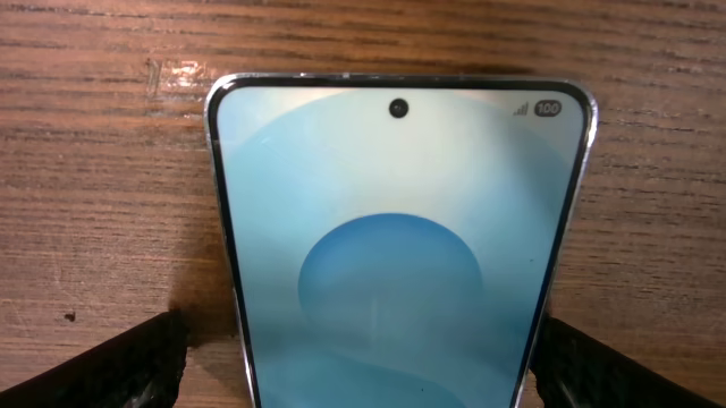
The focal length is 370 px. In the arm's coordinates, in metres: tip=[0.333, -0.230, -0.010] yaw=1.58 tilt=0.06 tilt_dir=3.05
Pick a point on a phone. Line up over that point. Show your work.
Phone: pixel (397, 177)
Spot straight below the gripper: (360, 335)
Gap right in the picture ≈ 0.006 m
Gap up in the picture ≈ 0.046 m
Picture right, in the arm's axes = (cos(yaw), sin(yaw)) = (cos(1.58), sin(1.58)) = (-0.009, 1.000)
Picture up, in the arm's axes = (-sin(yaw), cos(yaw)) = (-1.000, -0.009)
Move = gap right * picture right + gap up * picture up = 0.006 * (-0.009, 1.000) + 0.046 * (-1.000, -0.009) = (-0.046, 0.006) m
New position = tip + move = (0.333, -0.230) + (-0.046, 0.006) = (0.287, -0.224) m
Distance to move = sqrt((-0.046)^2 + 0.006^2) = 0.046 m
Lined up to begin with (within 0.02 m)? 0.046 >= 0.02, so no
